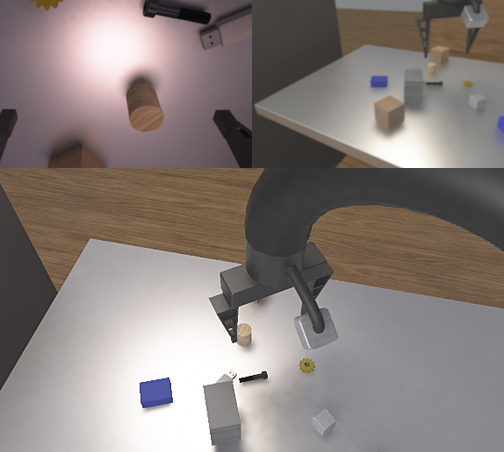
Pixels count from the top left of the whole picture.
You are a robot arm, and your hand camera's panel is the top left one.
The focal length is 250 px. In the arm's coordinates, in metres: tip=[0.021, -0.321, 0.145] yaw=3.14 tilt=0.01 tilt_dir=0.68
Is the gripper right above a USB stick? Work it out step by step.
USB stick: pixel (229, 30)
Going straight down, the gripper lands at: (110, 59)
Offset right in the image ≈ 0.079 m
Offset up in the image ≈ 0.025 m
Image right, in the arm's axes = (cos(yaw), sin(yaw)) = (cos(3.14), sin(3.14)) = (-1.000, 0.002)
Image up, in the arm's axes = (-sin(yaw), cos(yaw)) = (-0.002, -1.000)
Move = offset right × image right + offset up × image up = 0.079 × (-1.000, 0.002) + 0.025 × (-0.002, -1.000) = (-0.079, -0.025) m
Goal = tip + move = (0.021, -0.321) + (-0.079, -0.025) = (-0.058, -0.346) m
Length of the move = √((-0.079)² + (-0.025)²) = 0.083 m
Lined up (within 0.02 m)? 0.083 ≥ 0.02, so no
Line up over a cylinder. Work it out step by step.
Cylinder: pixel (144, 107)
Going straight down, the gripper lands at: (110, 59)
Offset right in the image ≈ 0.024 m
Offset up in the image ≈ -0.023 m
Image right, in the arm's axes = (cos(yaw), sin(yaw)) = (cos(3.14), sin(3.14)) = (-1.000, 0.002)
Image up, in the arm's axes = (-sin(yaw), cos(yaw)) = (-0.002, -1.000)
Move = offset right × image right + offset up × image up = 0.024 × (-1.000, 0.002) + (-0.023) × (-0.002, -1.000) = (-0.024, 0.023) m
Goal = tip + move = (0.021, -0.321) + (-0.024, 0.023) = (-0.003, -0.298) m
Length of the move = √((-0.024)² + 0.023²) = 0.033 m
Lined up already (within 0.02 m)? 0.033 ≥ 0.02, so no
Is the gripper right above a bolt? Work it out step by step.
Bolt: pixel (174, 12)
Going straight down, the gripper lands at: (110, 59)
Offset right in the image ≈ 0.039 m
Offset up in the image ≈ 0.038 m
Image right, in the arm's axes = (cos(yaw), sin(yaw)) = (cos(3.14), sin(3.14)) = (-1.000, 0.002)
Image up, in the arm's axes = (-sin(yaw), cos(yaw)) = (-0.002, -1.000)
Move = offset right × image right + offset up × image up = 0.039 × (-1.000, 0.002) + 0.038 × (-0.002, -1.000) = (-0.039, -0.038) m
Goal = tip + move = (0.021, -0.321) + (-0.039, -0.038) = (-0.018, -0.359) m
Length of the move = √((-0.039)² + (-0.038)²) = 0.054 m
Lined up (within 0.02 m)? 0.054 ≥ 0.02, so no
